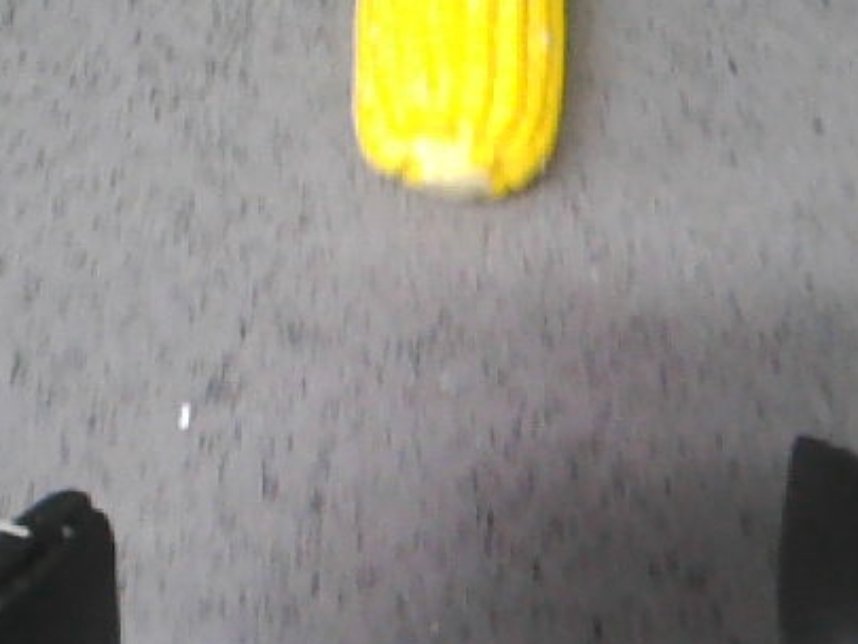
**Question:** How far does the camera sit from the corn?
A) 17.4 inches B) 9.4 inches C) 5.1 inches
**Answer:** B

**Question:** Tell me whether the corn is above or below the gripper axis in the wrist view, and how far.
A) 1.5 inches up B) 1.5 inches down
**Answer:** A

